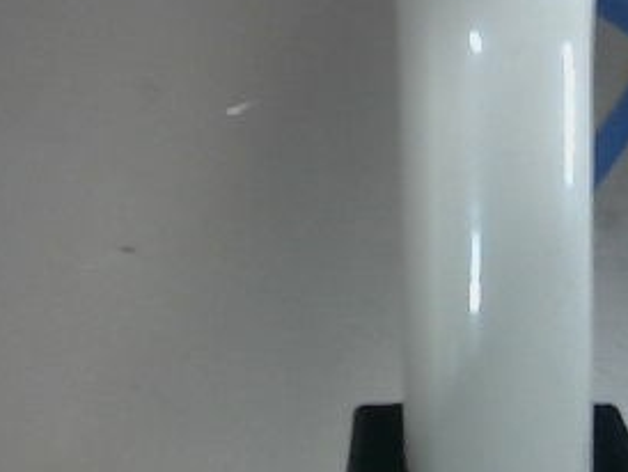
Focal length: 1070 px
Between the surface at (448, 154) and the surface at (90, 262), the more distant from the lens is the surface at (90, 262).
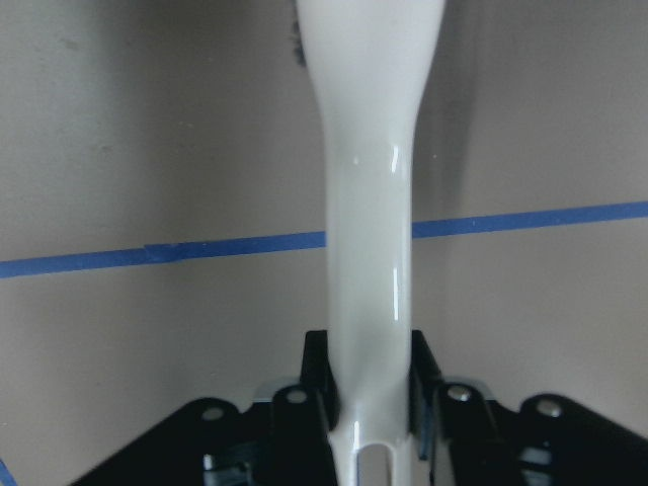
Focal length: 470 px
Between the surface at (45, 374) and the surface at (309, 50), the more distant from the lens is the surface at (45, 374).
